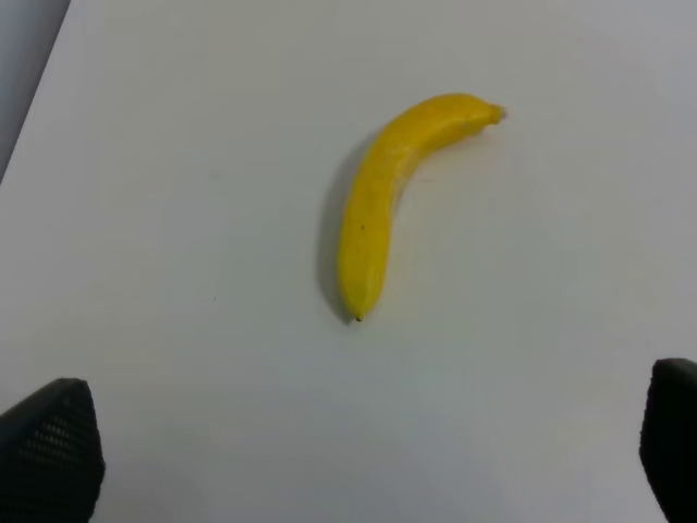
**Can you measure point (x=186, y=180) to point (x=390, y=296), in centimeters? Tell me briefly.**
Point (x=186, y=180) and point (x=390, y=296) are 16.3 cm apart.

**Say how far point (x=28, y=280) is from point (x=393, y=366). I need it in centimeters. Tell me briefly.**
From point (x=28, y=280) to point (x=393, y=366) it is 23.0 cm.

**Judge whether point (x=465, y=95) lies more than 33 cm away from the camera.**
Yep

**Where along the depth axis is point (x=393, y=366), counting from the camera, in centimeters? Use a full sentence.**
From the viewpoint of this photo, point (x=393, y=366) is 37.8 cm away.

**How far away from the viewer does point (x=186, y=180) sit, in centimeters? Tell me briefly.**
The depth of point (x=186, y=180) is 45.1 cm.

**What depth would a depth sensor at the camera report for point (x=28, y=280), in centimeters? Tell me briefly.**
The camera's distance to point (x=28, y=280) comes out to 41.3 cm.

